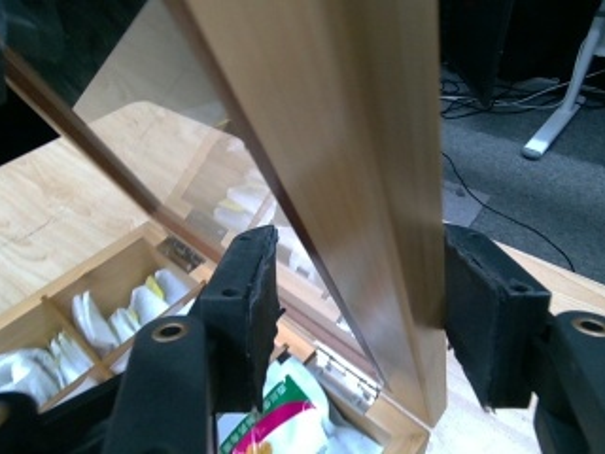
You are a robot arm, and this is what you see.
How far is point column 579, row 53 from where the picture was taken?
1.47 metres.
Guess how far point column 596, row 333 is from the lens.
0.06 metres.
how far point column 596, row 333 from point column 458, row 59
1.94 metres.
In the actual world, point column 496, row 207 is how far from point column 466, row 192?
0.11 metres.
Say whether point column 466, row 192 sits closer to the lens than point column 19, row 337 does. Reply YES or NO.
NO.
